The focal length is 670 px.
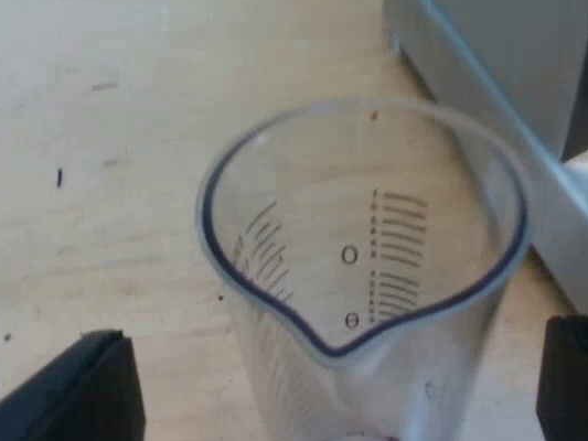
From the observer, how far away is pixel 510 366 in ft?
0.693

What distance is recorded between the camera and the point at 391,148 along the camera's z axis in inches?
4.90

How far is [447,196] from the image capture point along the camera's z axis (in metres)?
0.125

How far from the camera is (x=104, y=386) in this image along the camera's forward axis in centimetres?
10.3

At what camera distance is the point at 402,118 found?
11.9cm

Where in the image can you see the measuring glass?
(355,273)

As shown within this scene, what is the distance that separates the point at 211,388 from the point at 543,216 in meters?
0.119

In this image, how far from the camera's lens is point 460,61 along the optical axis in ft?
0.837

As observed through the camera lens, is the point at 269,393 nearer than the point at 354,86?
Yes

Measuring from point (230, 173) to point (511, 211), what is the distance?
49 millimetres

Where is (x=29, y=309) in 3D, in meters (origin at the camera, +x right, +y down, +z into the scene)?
(-0.093, 0.031, 0.242)

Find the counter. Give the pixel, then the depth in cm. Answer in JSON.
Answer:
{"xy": [91, 163], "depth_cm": 29.7}

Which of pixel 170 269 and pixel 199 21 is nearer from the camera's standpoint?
pixel 170 269

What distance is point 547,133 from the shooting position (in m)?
0.205

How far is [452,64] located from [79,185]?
161 millimetres

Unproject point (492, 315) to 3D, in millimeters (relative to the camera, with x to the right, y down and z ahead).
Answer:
(66, 32, 222)

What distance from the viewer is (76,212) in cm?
27.6

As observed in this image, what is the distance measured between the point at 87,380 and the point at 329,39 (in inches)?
11.56

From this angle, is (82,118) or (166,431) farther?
(82,118)
